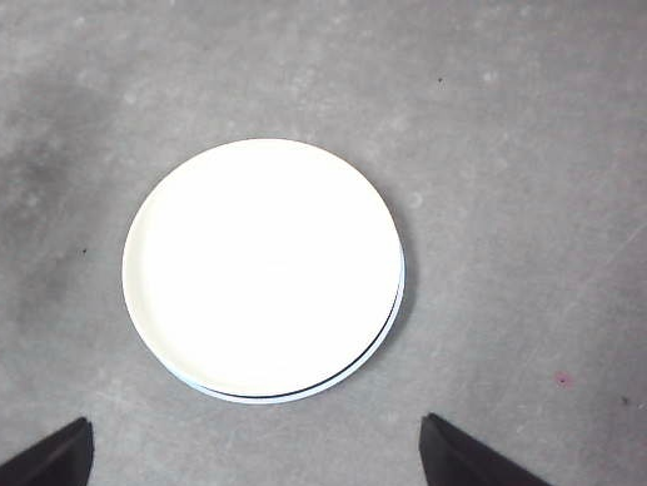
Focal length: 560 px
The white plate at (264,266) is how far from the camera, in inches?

17.4in

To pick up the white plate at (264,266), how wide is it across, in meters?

0.204m

